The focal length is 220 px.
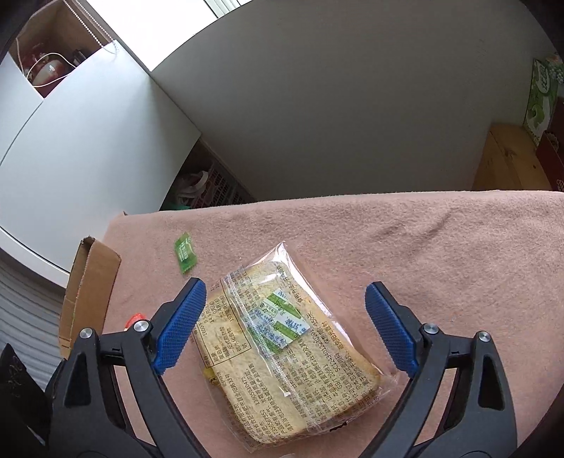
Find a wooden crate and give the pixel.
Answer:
(511, 159)

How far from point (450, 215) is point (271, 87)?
55.3cm

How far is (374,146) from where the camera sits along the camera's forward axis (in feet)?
1.960

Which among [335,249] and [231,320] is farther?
[335,249]

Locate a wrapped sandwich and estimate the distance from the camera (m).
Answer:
[282, 349], 0.101 m

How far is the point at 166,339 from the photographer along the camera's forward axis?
6.5cm

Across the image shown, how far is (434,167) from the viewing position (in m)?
0.578

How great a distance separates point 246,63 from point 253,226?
0.494 meters

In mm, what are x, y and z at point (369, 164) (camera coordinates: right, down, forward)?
(290, -194, 669)

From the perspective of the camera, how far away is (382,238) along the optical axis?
0.141m

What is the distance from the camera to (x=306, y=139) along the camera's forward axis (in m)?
0.651

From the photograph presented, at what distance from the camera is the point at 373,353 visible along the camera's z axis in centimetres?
10.8

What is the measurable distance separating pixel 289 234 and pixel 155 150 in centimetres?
61.8

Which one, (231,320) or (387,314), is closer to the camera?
(387,314)

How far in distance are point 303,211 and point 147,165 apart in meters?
0.593

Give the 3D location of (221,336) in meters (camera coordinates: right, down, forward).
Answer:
(-0.037, 0.069, 0.115)

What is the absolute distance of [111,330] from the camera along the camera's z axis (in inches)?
9.18

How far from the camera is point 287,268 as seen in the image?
0.130 m
